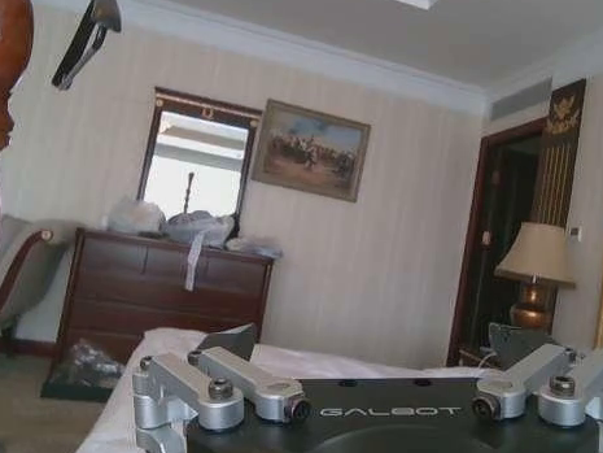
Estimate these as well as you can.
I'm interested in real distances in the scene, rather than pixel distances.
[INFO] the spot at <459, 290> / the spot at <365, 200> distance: 1.1 metres
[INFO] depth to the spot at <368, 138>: 3.9 metres
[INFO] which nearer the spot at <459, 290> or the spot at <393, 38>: The spot at <393, 38>
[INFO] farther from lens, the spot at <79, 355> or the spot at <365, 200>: The spot at <365, 200>
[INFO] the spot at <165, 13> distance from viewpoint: 3.7 metres
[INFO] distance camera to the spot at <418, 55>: 3.7 metres
